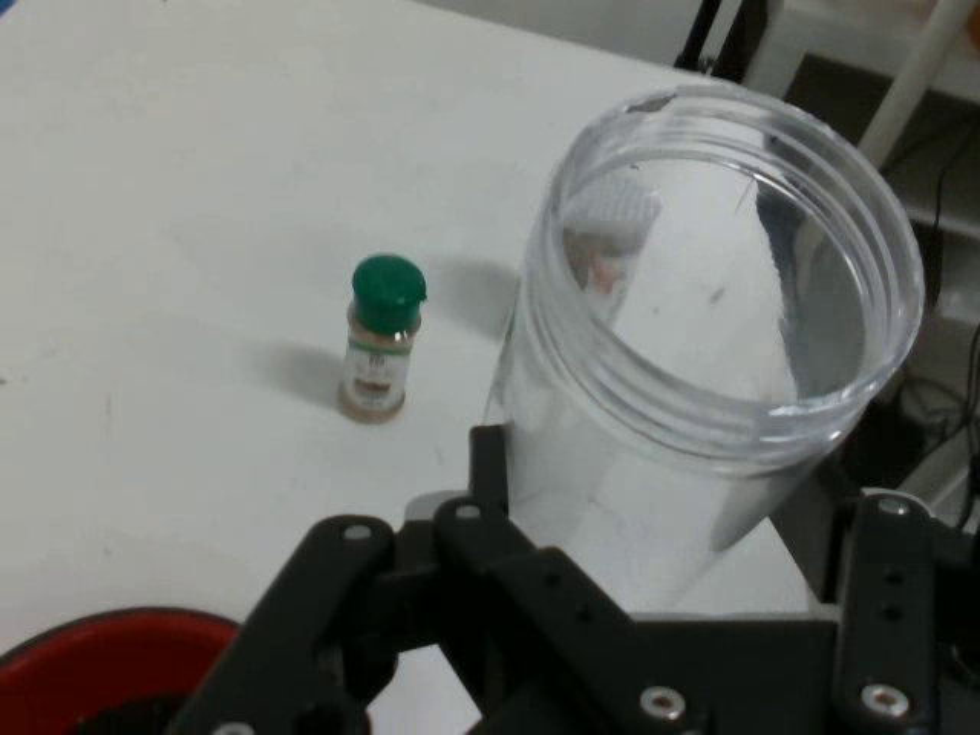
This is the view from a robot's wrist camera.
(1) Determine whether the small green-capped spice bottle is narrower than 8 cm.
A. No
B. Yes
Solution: B
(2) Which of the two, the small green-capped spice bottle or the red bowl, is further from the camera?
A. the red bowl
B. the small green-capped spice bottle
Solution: B
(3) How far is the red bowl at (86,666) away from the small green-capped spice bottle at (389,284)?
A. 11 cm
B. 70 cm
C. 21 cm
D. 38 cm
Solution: C
